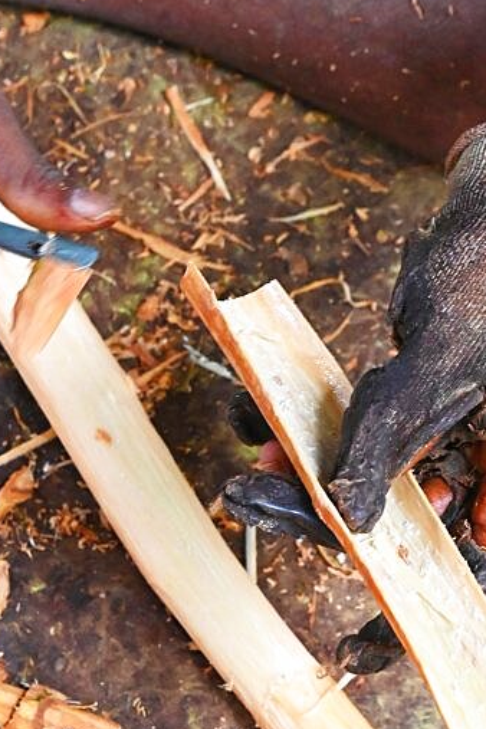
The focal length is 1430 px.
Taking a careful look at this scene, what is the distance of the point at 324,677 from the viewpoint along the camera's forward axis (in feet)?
7.15

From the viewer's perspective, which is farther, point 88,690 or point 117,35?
point 117,35

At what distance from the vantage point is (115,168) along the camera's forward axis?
265 cm

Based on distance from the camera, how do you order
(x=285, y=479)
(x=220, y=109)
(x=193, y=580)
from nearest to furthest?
(x=285, y=479) < (x=193, y=580) < (x=220, y=109)

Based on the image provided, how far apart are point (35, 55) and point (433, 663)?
4.85ft

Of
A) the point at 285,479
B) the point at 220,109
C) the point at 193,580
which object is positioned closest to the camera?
the point at 285,479

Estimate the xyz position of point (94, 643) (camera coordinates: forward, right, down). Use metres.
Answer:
(2.32, -0.24, 0.45)

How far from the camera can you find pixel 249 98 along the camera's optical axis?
8.93ft

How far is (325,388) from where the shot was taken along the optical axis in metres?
1.94

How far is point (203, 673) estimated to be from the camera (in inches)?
91.1

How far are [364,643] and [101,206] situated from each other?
70 centimetres

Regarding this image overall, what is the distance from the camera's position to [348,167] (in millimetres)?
2671

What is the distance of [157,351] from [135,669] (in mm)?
555

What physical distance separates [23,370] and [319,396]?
67cm

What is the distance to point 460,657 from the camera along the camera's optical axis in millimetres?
1836

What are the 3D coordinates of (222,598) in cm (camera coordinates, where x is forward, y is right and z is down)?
(223, -3, 36)

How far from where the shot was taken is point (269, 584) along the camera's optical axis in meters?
2.37

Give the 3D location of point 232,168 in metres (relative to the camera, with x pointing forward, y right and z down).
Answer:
(2.67, -0.02, -0.37)

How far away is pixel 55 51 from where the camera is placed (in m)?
2.73

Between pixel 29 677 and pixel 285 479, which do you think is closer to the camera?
pixel 285 479

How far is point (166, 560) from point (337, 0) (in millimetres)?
1032

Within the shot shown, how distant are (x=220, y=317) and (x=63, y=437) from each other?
554mm

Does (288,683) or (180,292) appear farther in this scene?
(180,292)
